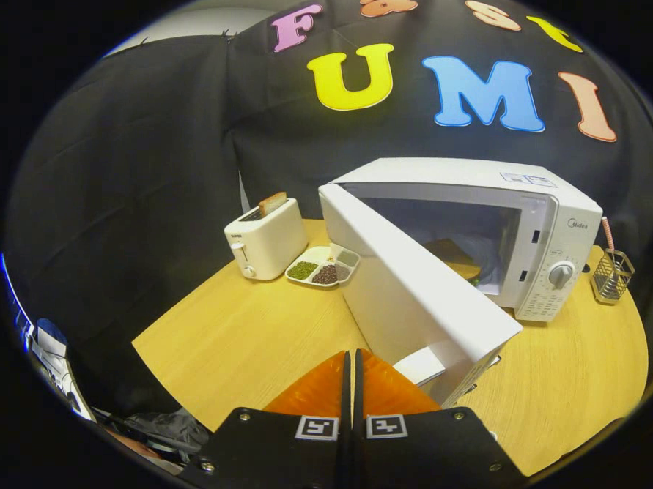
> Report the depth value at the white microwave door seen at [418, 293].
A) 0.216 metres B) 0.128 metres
B
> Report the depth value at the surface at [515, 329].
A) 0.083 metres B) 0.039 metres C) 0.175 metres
A
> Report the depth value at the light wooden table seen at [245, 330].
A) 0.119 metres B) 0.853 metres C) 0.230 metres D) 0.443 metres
D
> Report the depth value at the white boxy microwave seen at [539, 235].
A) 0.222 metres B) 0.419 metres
A
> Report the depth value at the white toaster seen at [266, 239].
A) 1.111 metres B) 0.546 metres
B
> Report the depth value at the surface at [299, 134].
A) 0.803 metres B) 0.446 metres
A
